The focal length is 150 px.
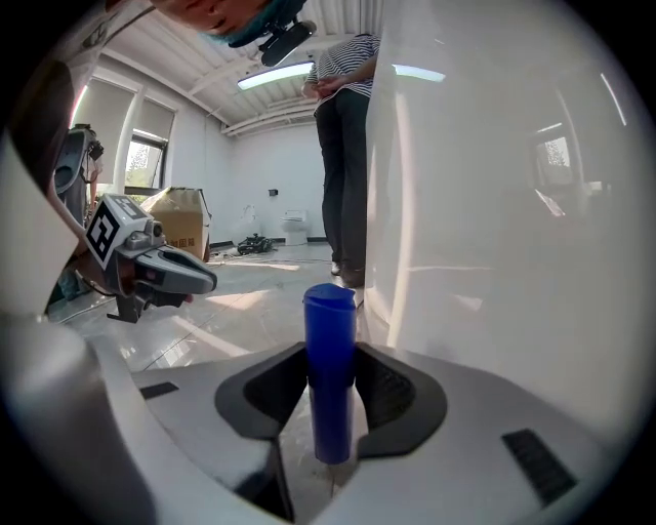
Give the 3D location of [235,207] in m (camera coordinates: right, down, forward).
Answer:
(-2.143, -1.281, 2.949)

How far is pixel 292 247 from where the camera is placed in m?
2.121

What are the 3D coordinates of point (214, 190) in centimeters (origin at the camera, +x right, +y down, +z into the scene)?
(-235.9, -151.4, 247.0)

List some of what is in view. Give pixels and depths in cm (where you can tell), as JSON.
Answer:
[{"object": "cardboard box", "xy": [180, 217]}, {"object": "bathtub", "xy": [501, 204]}, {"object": "blue bottle", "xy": [331, 379], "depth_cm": 8.5}]

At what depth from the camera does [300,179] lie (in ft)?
9.088

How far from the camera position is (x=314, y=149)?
8.529 ft

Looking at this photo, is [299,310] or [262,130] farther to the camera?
[262,130]

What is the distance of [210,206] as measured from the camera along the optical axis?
244.7 cm

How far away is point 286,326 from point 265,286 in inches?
13.68

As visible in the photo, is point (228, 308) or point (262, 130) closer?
point (228, 308)

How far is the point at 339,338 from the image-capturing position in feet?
0.280

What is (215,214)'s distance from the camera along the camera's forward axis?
259.6cm

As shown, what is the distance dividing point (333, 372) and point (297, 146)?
141.27 inches

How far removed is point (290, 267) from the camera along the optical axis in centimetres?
101.9

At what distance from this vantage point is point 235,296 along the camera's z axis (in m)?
0.560

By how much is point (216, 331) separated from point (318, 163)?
3168 millimetres

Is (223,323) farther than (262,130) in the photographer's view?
No

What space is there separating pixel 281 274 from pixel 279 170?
2835 mm
